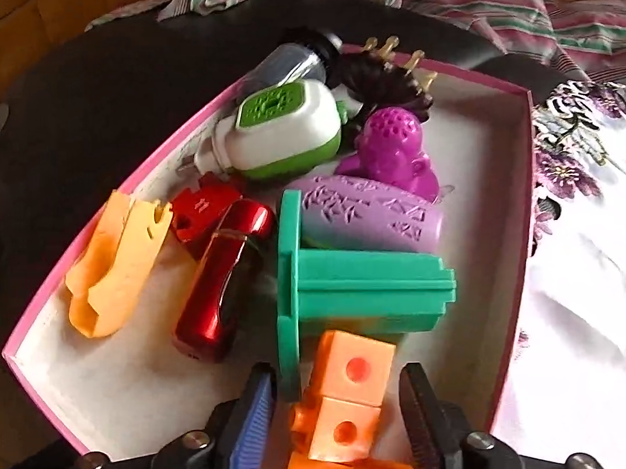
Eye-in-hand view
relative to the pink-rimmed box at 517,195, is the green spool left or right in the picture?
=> left
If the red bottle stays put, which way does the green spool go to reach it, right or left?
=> left
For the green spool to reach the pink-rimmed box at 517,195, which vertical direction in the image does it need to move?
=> up
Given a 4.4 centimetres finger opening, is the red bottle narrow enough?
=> Yes.
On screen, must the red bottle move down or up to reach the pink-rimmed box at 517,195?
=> up
